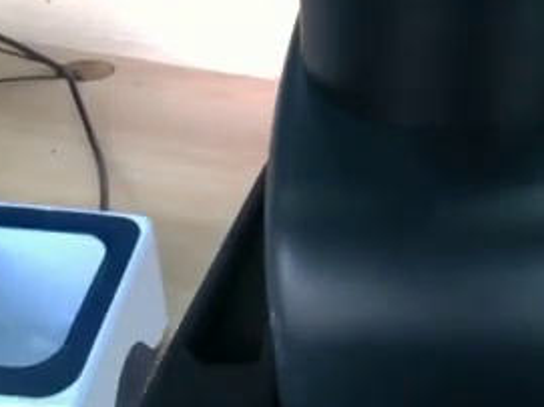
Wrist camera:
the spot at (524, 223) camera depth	0.056 m
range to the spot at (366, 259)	0.058 m
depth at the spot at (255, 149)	0.508 m
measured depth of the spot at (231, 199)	0.450 m
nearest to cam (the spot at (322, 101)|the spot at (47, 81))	the spot at (322, 101)
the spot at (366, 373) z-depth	0.061 m
